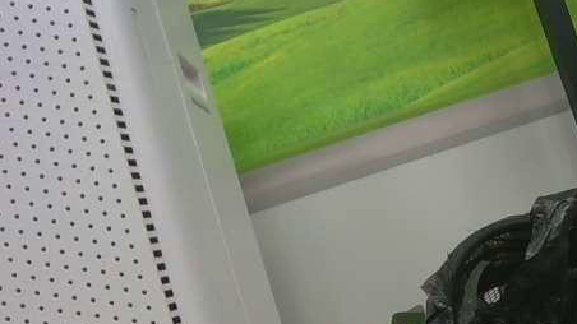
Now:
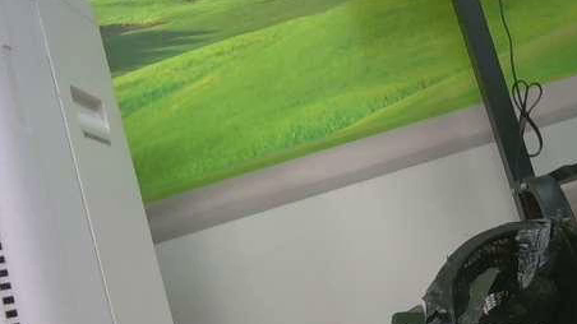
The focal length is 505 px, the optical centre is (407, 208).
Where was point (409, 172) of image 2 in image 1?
[478, 144]
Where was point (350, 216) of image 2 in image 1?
[422, 189]
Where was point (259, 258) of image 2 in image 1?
[333, 233]
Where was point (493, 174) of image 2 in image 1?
[562, 144]
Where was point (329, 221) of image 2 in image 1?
[402, 194]
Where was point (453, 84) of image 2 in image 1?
[522, 55]
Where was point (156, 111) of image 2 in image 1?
[224, 90]
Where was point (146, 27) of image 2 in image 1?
[211, 7]
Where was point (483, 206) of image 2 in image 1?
[553, 175]
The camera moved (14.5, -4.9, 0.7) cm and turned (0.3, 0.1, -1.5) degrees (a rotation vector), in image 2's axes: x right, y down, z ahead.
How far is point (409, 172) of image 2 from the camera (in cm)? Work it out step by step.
Match in image 1: (478, 144)
Lens distortion: small
Corrected for the turn = (478, 144) rotated by (-0.3, -0.1, 1.5) degrees = (479, 149)
Shift in x = 479 - 409 = 70 px
Pixels from centre = 479 - 407 = 72 px
Depth = (focal length × move right - pixels from centre × move ahead) / shift = (505 × 14.5 - 72 × 0.7) / 70 = (7322.5 - 50.4) / 70 = 7272.1 / 70 = 103.9 cm
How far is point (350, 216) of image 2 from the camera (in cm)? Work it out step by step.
Match in image 1: (422, 189)
Lens distortion: small
Corrected for the turn = (422, 189) rotated by (-0.3, -0.1, 1.5) degrees = (422, 192)
Shift in x = 422 - 350 = 72 px
Pixels from centre = 422 - 407 = 15 px
Depth = (focal length × move right - pixels from centre × move ahead) / shift = (505 × 14.5 - 15 × 0.7) / 72 = (7322.5 - 10.5) / 72 = 7312 / 72 = 101.6 cm
